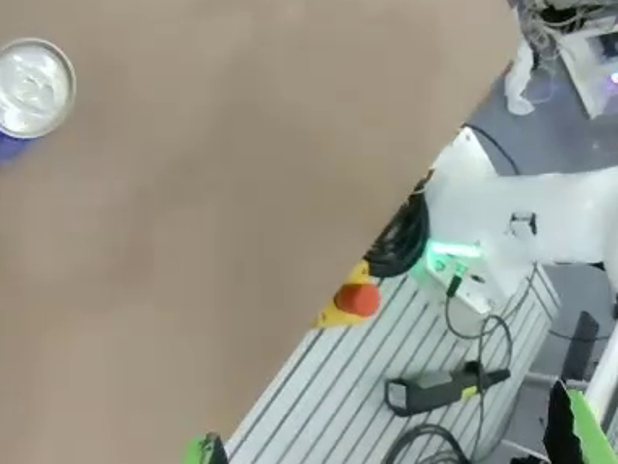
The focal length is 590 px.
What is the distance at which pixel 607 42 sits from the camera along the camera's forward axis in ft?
7.756

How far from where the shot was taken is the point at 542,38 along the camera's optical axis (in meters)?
2.380

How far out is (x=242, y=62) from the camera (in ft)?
1.601

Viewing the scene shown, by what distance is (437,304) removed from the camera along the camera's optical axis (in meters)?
0.813

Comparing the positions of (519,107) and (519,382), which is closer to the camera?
(519,382)

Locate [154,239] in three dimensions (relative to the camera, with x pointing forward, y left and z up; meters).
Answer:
(0.446, 0.120, -0.005)

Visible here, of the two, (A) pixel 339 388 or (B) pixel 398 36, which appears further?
(A) pixel 339 388

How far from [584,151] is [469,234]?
7.109 feet

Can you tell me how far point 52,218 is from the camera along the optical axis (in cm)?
40.0

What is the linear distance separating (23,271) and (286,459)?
0.420 m

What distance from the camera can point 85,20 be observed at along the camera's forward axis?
0.408 metres

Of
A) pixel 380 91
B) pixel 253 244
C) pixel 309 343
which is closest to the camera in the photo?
pixel 253 244

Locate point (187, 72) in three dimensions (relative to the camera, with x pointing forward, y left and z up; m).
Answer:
(0.459, 0.099, 0.129)

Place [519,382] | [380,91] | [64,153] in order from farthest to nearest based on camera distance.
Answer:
1. [519,382]
2. [380,91]
3. [64,153]

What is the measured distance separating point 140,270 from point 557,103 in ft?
7.953

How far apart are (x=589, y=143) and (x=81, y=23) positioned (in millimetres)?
2689

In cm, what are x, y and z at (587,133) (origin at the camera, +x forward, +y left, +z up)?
(259.2, -133.1, 49.0)

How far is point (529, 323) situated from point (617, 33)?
77.77 inches

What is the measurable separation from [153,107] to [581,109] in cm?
259.7

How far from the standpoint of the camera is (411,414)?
2.505 ft

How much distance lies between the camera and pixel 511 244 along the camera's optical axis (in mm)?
698

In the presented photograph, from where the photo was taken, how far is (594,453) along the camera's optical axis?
10.4 centimetres

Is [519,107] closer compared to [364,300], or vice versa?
[364,300]
